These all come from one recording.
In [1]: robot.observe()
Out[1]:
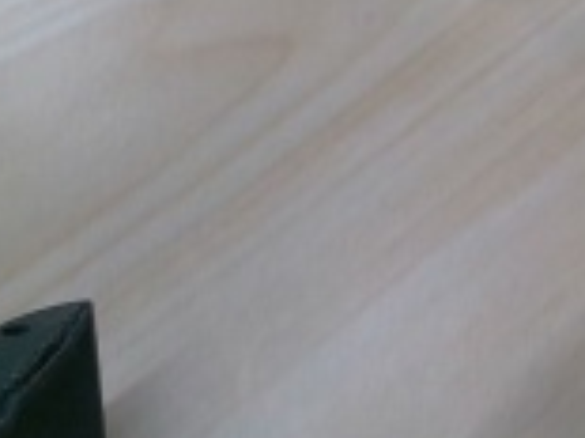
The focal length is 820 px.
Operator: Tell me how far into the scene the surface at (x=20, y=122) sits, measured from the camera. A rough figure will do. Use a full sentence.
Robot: The distance from the camera to the surface at (x=20, y=122) is 14 centimeters.
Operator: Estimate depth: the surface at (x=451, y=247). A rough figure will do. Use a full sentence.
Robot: The camera is separated from the surface at (x=451, y=247) by 13 centimeters.
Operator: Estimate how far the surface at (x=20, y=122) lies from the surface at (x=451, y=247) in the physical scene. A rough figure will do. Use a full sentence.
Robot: From the surface at (x=451, y=247) to the surface at (x=20, y=122) it is 7 centimeters.
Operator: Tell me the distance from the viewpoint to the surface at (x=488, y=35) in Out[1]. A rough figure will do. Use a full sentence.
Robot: Seen from the camera, the surface at (x=488, y=35) in Out[1] lies at a depth of 15 centimeters.
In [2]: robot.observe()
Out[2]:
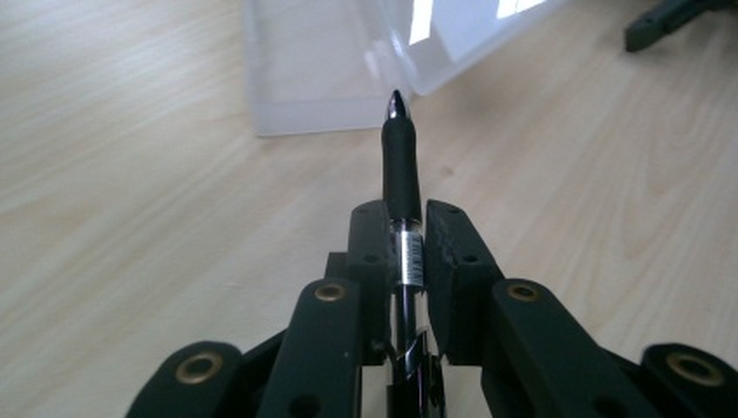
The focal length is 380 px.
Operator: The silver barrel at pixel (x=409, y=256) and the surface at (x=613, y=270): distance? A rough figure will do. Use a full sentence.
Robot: The distance separating the silver barrel at pixel (x=409, y=256) and the surface at (x=613, y=270) is roughly 11 centimeters.
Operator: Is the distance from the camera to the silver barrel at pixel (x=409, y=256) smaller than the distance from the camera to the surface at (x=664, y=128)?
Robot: yes
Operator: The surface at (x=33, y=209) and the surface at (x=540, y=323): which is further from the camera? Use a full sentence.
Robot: Between the surface at (x=33, y=209) and the surface at (x=540, y=323), the object deeper in the scene is the surface at (x=33, y=209).
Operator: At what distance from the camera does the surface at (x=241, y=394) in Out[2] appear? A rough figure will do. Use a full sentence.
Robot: From the look of it, the surface at (x=241, y=394) in Out[2] is 6 centimeters from the camera.
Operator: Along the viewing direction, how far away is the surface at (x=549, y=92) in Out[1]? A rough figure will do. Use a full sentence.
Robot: The surface at (x=549, y=92) in Out[1] is at a depth of 14 centimeters.
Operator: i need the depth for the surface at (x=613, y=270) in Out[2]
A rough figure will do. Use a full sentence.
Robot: The surface at (x=613, y=270) in Out[2] appears at a camera distance of 15 centimeters.
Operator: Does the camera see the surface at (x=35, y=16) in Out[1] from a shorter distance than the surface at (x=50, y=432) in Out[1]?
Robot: no
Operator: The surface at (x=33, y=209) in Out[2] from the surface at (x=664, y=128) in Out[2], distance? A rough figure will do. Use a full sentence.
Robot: As the crow flies, the surface at (x=33, y=209) in Out[2] to the surface at (x=664, y=128) in Out[2] is 30 centimeters.
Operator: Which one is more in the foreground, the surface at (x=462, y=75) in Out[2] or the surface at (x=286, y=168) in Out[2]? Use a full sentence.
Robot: Of the surface at (x=286, y=168) in Out[2] and the surface at (x=462, y=75) in Out[2], the one nearer the lens is the surface at (x=286, y=168) in Out[2].
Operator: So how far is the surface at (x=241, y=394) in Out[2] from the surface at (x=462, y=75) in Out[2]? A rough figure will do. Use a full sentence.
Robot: The straight-line distance between the surface at (x=241, y=394) in Out[2] and the surface at (x=462, y=75) in Out[2] is 20 centimeters.
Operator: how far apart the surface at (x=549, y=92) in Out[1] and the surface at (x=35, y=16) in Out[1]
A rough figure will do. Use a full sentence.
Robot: As the crow flies, the surface at (x=549, y=92) in Out[1] to the surface at (x=35, y=16) in Out[1] is 9 centimeters.
